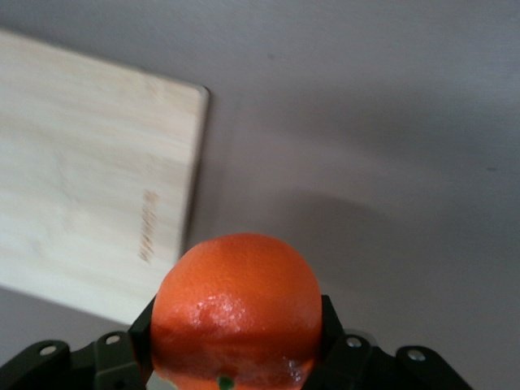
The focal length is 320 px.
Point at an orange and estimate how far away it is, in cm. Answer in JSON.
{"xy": [237, 313], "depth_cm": 11.3}
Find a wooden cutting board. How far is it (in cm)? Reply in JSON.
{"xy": [100, 136], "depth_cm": 22.7}
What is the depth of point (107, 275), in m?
0.287
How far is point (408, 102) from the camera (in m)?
0.203
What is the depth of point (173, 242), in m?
0.260
